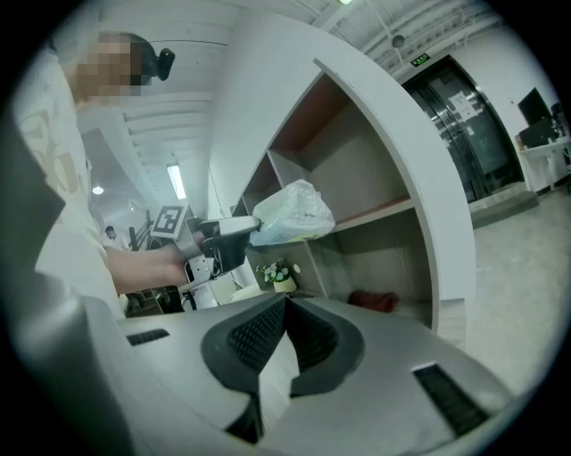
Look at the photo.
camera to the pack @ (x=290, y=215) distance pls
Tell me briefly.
About 207mm.
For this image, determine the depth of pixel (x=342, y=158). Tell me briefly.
329mm, roughly.
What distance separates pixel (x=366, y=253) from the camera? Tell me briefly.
Somewhere near 348mm.
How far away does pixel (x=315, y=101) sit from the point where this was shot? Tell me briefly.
Approximately 233mm.
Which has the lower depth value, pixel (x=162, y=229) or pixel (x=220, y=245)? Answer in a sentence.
Pixel (x=162, y=229) is nearer.
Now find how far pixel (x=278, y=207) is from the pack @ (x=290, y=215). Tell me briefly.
Straight line: 34mm.
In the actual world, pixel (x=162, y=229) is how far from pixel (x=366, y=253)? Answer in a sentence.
The distance is about 470mm.
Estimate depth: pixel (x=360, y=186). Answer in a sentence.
It's roughly 314mm from the lens.
